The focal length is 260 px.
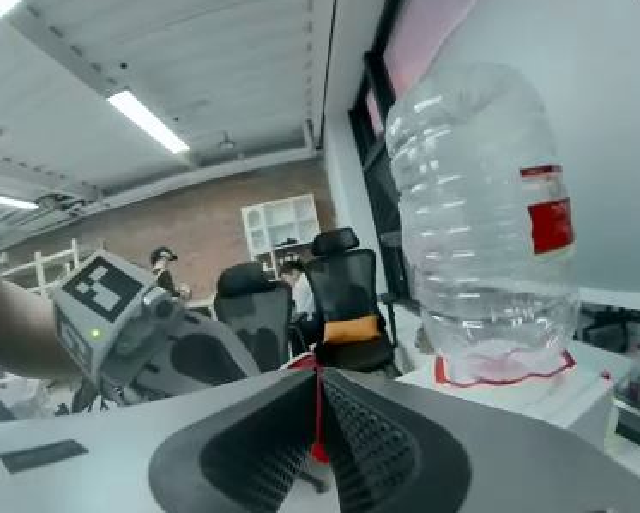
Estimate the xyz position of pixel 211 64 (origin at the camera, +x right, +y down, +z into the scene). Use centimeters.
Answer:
(-92.2, -159.8, 177.2)

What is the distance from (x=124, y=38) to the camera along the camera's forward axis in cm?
119.9

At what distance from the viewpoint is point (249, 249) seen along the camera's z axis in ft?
11.138

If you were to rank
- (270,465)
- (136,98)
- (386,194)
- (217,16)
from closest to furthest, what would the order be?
(270,465) → (217,16) → (136,98) → (386,194)

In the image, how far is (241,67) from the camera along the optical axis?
1.912 m

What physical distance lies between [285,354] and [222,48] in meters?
2.234

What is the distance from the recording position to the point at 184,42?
1.444 m

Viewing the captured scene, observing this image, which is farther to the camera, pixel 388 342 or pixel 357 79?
pixel 357 79

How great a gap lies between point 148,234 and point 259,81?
2782 mm

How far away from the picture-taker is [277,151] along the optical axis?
3273 millimetres

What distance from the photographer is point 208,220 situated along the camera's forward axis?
3.563 metres

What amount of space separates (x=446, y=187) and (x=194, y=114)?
9.910 ft

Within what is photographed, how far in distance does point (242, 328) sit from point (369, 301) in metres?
0.835

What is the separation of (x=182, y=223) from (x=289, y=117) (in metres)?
2.138

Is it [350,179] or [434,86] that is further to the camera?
[350,179]

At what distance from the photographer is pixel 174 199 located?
3.538 metres

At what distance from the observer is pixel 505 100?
222 mm

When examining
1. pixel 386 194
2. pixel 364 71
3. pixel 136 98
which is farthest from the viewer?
pixel 386 194

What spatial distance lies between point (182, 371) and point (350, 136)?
2858 mm

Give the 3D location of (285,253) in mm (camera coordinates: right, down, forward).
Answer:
(-455, -43, 3425)

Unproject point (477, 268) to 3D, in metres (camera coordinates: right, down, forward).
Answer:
(0.184, 0.016, 0.277)

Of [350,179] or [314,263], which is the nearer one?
[314,263]

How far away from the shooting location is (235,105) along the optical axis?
2.481 meters
